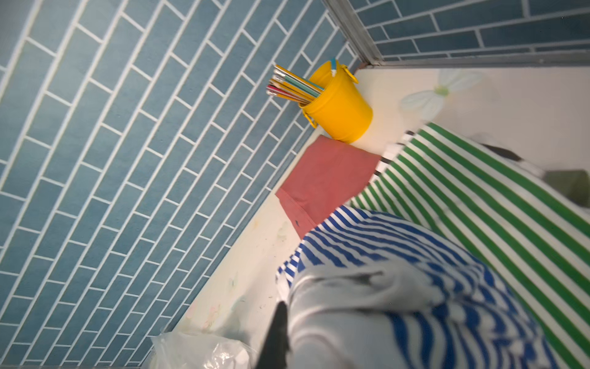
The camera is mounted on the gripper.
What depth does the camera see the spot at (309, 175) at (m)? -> The distance from the camera to the spot at (309, 175) is 0.429 metres.
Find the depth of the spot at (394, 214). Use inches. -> Along the camera's viewing axis, the spot at (394, 214) is 8.3 inches out.
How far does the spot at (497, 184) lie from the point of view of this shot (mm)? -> From the viewpoint of this photo, the spot at (497, 184) is 158 millimetres away.
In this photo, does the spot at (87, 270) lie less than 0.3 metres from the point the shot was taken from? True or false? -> False.
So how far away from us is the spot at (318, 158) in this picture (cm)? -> Relative to the camera, the spot at (318, 158) sits at a depth of 43.2 centimetres.
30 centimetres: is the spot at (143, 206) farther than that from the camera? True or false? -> True.
